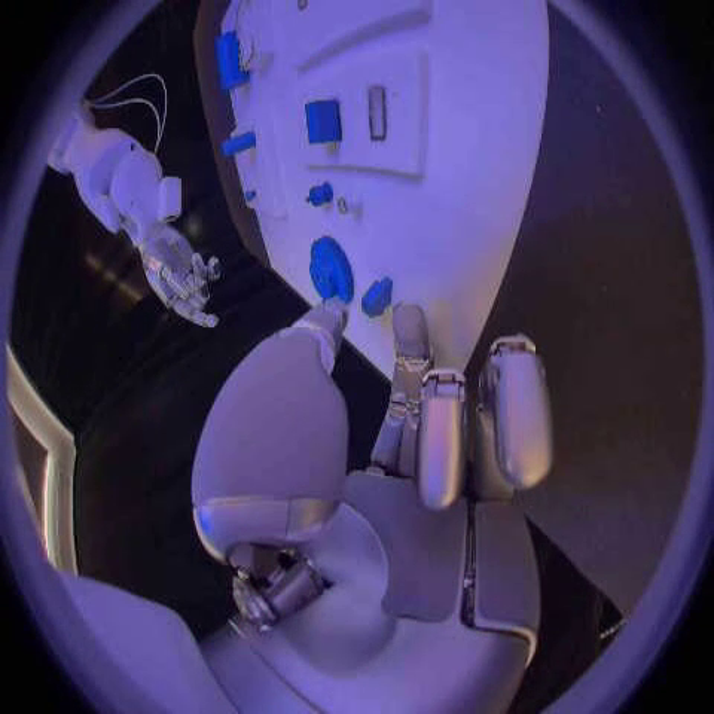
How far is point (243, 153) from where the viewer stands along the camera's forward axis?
0.20 m

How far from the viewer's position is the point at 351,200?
0.14 m

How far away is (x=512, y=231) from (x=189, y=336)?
1.17 metres

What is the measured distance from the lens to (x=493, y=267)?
0.09 metres

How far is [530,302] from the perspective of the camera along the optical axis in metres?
0.08

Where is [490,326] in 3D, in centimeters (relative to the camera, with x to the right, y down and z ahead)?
(7.6, -1.4, 10.3)

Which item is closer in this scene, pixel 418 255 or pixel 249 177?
pixel 418 255

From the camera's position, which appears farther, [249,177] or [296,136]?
[249,177]

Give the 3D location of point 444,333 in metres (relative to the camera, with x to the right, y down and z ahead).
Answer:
(0.059, -0.013, 0.134)

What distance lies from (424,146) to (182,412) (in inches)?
36.23

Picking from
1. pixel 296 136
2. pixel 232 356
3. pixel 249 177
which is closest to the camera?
pixel 296 136

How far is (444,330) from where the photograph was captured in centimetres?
13.3

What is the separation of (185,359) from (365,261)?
0.99 m

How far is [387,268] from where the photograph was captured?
0.478 feet

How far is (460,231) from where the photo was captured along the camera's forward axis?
0.09 m

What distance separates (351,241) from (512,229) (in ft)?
0.41

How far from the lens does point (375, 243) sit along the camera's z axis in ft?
0.46

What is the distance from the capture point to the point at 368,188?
11.7cm

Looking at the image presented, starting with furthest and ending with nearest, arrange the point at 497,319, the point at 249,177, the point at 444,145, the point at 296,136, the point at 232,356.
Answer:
the point at 232,356 → the point at 249,177 → the point at 296,136 → the point at 497,319 → the point at 444,145

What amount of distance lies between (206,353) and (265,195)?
77.0 centimetres

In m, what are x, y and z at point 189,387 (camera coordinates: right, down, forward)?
(-0.698, 0.099, 0.641)

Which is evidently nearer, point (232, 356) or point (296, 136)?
point (296, 136)
